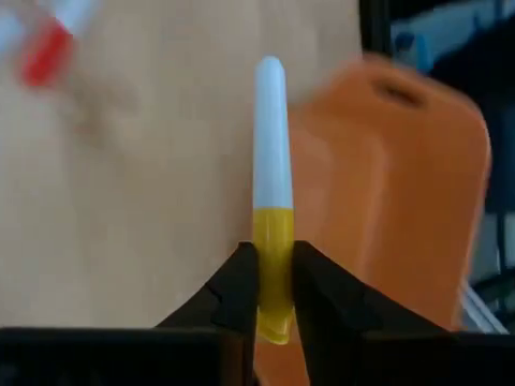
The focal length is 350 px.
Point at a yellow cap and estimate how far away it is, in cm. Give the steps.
Position in the image: (274, 247)
Edge pixels: (273, 208), (273, 342)
Apparent span = 342 − 208 = 134 px
Real span ≈ 3.5 cm
Distance = focal length × real span / apparent span = 350 × 3.5 / 134 = 9.1 cm
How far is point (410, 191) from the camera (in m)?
0.275
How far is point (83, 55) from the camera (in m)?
0.197
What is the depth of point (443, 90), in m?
0.215
